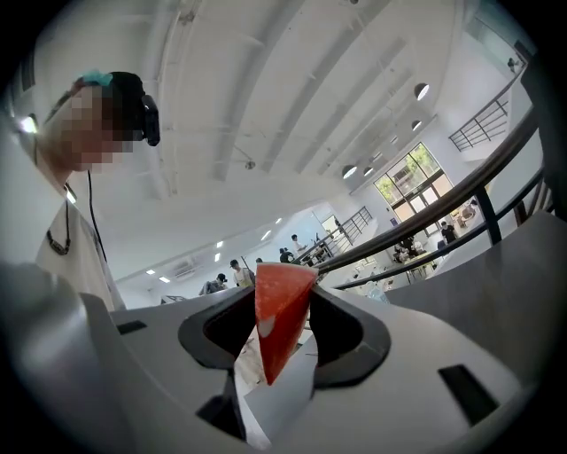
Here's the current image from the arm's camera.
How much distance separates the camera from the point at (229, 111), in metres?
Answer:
1.83 meters.
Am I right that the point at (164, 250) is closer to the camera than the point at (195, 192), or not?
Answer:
Yes.
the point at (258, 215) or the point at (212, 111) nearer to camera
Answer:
The point at (212, 111).
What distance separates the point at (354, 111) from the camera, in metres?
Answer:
3.11 meters.
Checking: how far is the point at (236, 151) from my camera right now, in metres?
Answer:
2.71 meters.
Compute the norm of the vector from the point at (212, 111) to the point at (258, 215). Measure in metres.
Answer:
2.38 meters.
